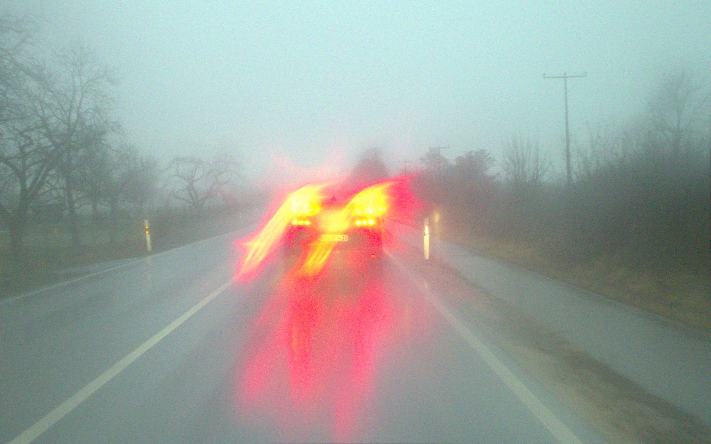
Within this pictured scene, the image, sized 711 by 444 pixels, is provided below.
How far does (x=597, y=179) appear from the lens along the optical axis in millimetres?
33783

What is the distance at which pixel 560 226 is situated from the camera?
41146mm

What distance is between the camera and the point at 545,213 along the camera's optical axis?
42.3 metres

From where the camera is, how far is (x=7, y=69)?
26994 mm

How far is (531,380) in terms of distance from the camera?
1098cm

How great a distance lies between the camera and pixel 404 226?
21440 mm

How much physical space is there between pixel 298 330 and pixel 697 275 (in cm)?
710

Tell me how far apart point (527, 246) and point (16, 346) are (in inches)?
844

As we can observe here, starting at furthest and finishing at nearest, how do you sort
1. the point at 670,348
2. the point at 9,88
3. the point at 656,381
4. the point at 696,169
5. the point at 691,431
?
the point at 9,88
the point at 696,169
the point at 670,348
the point at 656,381
the point at 691,431

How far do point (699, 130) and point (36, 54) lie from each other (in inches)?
611

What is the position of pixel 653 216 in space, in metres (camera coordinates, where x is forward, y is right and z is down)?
(27.94, 6.62, -0.02)

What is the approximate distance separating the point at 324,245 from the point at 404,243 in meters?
1.35

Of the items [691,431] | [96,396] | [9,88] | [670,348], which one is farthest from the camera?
[9,88]

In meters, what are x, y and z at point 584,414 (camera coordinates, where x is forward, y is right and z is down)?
(9.61, 1.75, 1.48)

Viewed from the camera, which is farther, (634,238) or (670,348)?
(634,238)

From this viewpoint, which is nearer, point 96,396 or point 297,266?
point 96,396

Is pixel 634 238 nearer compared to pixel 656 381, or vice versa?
pixel 656 381

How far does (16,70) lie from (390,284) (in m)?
10.8

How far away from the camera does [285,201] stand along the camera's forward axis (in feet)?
69.9

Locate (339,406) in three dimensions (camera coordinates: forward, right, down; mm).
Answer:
(21192, -233, 3146)

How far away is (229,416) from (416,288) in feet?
41.4

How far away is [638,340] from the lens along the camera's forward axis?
15795 mm

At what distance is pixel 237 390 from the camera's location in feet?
32.7
